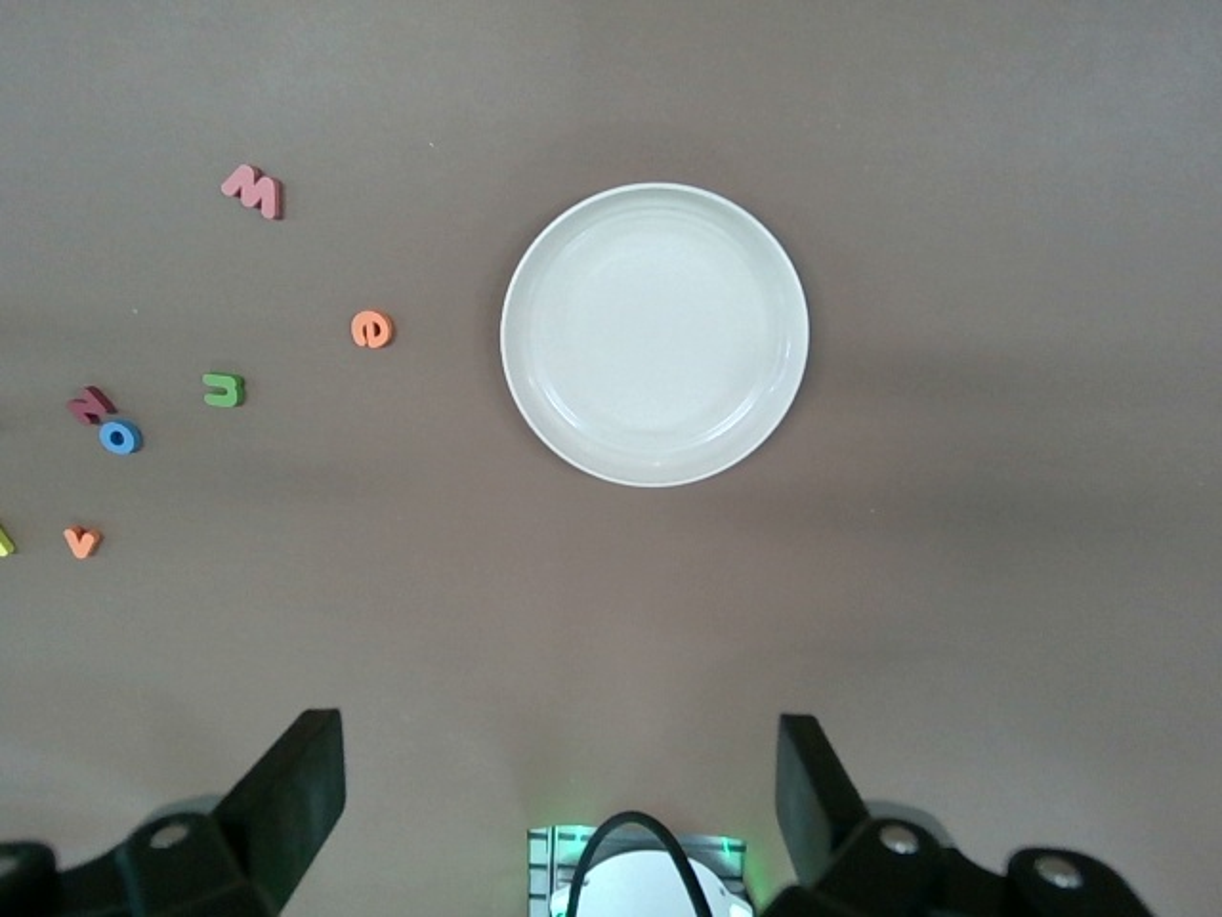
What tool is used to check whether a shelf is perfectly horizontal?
A spirit level
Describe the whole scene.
A round white plate sits on a plain brownish-grey surface, with several small colourful letter shapes scattered to its left. Two dark gripper fingers reach in from the bottom corners, and between them is a white object with a black cable and a green glow.
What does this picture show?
It shows a pale round plate and some small coloured letters on a brownish-grey surface, seen from above by a gripper's camera.
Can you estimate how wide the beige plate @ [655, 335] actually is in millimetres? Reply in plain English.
Roughly 200 mm.
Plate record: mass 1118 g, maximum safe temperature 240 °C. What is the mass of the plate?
The plate's mass is 1118 g.
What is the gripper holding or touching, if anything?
Nothing that can be seen
